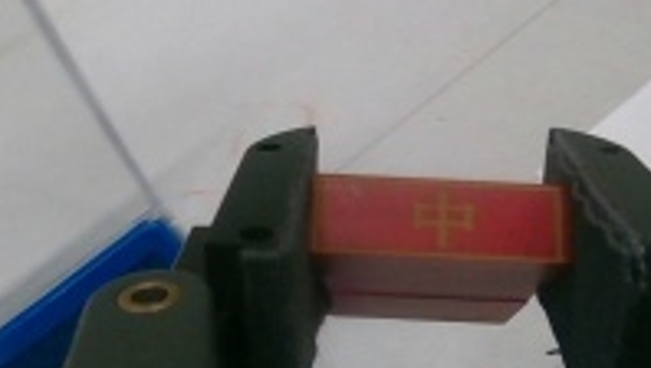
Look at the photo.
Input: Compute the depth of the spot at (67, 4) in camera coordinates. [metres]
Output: about 0.271 metres
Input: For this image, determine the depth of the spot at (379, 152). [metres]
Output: about 0.238 metres
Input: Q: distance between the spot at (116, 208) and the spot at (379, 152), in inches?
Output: about 3.4 inches
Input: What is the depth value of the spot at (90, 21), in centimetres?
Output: about 26.7 centimetres
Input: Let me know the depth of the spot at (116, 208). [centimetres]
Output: about 22.8 centimetres
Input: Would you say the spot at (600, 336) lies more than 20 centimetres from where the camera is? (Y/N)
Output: N
